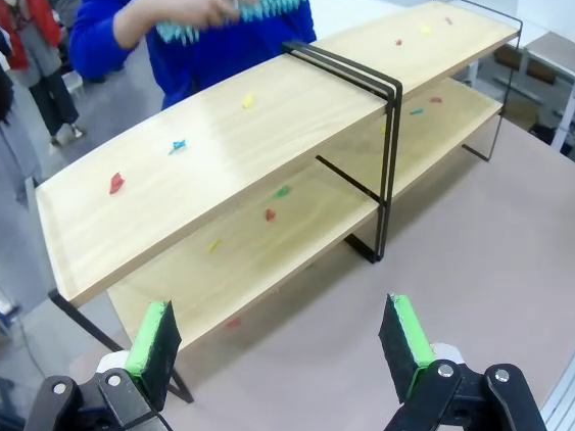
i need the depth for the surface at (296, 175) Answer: 60.2 cm
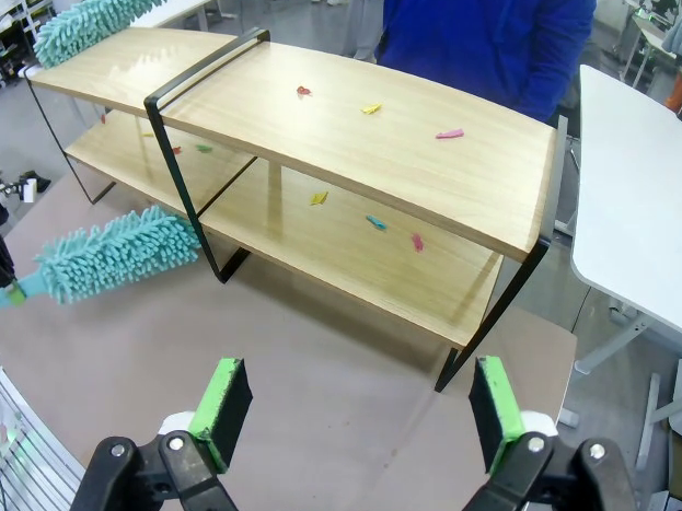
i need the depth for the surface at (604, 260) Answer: 68.4 cm
